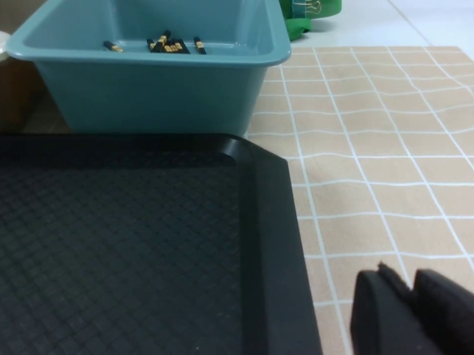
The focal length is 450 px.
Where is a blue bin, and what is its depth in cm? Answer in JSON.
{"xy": [132, 91], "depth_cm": 37.1}
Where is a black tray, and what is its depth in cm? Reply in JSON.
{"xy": [103, 244], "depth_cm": 30.9}
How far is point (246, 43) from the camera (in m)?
0.578
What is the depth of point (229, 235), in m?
0.312
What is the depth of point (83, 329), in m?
0.257
